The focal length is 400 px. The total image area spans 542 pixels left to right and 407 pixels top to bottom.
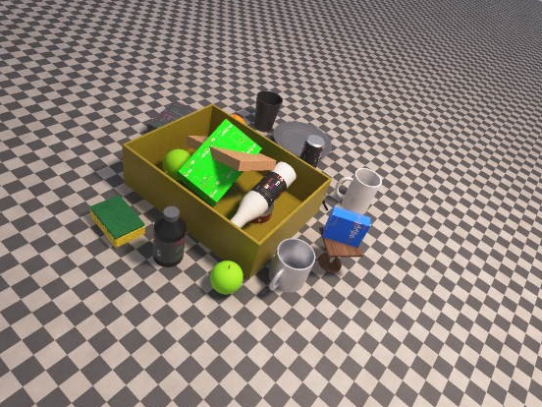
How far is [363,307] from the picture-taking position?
2.946ft

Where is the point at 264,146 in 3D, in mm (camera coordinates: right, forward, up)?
(-17, 1074, 151)

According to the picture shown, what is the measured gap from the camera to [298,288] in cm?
88.2

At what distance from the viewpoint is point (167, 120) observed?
1.154 m

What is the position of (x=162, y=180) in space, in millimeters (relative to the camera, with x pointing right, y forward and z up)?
(-239, 895, 51)

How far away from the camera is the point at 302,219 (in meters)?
0.987

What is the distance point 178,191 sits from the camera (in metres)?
0.879

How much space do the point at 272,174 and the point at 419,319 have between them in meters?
0.471

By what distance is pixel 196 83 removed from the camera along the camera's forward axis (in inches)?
55.41

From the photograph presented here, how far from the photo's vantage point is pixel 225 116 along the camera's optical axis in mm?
1106

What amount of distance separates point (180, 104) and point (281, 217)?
0.488 meters

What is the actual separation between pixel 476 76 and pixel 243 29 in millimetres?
1224

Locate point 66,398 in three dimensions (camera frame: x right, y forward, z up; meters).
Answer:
(-0.323, 0.657, -0.307)

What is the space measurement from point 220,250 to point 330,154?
0.551m

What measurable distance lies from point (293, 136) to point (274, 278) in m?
0.608

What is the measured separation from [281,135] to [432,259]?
0.578 meters

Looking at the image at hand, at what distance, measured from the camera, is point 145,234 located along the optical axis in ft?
2.987

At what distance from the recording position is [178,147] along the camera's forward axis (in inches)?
43.19
